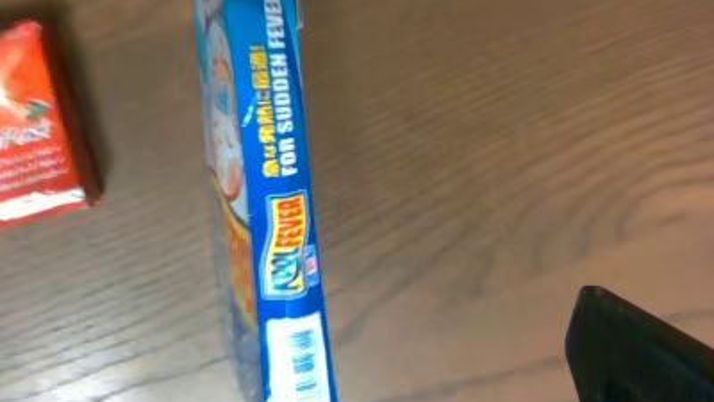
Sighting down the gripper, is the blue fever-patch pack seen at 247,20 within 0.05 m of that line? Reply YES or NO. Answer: YES
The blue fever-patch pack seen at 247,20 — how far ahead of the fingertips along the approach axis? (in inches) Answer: 4.1 in
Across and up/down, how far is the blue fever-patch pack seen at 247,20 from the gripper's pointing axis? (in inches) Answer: left by 0.4 in, then up by 0.9 in
